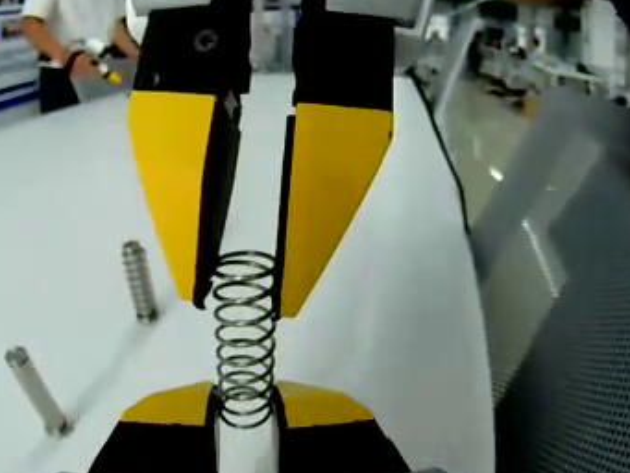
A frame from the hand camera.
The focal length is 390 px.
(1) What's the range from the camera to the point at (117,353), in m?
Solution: 0.212
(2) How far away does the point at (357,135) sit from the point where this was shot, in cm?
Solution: 7.4
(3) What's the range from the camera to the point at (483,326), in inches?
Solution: 9.9
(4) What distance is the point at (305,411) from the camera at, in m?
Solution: 0.093
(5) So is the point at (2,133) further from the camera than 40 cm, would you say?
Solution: yes
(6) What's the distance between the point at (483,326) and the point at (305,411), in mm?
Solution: 198
